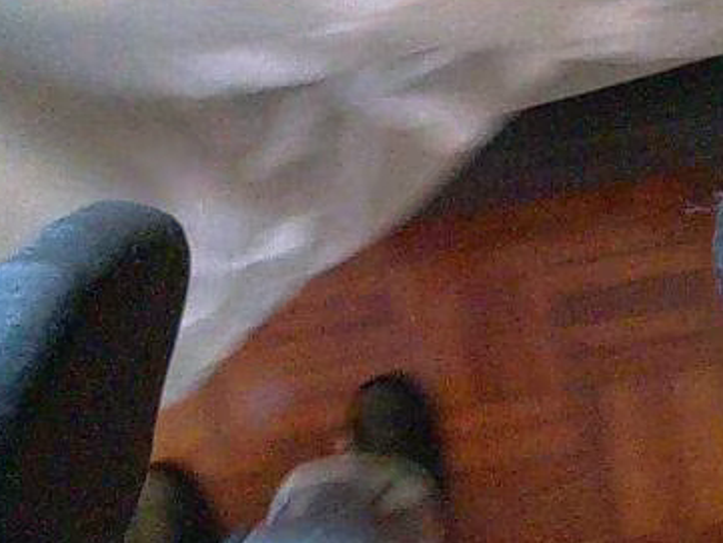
what is the distance from camera to the point at x=545, y=295 minus the distance to the point at x=47, y=533
It's 55.9 cm deeper.

what is the distance from camera to the point at x=493, y=411 minus the distance to the point at x=35, y=513
It's 57.8 cm deeper.

what is the distance from camera to the point at x=339, y=385 minus the distance to the point at x=97, y=381
It's 58.6 cm deeper.

